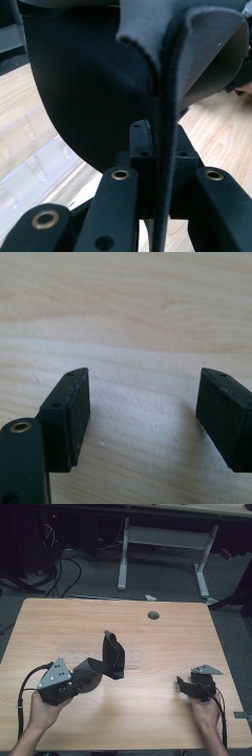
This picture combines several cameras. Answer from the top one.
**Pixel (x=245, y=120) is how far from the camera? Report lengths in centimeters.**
36 cm or so.

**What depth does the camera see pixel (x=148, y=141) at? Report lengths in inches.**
Looks like 4 in.

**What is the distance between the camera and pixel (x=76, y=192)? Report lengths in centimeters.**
27 cm from the camera.

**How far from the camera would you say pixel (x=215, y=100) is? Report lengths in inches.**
About 16 in from the camera.

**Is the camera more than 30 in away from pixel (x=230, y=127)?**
nope

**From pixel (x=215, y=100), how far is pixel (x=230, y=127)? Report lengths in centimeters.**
Just about 7 cm.

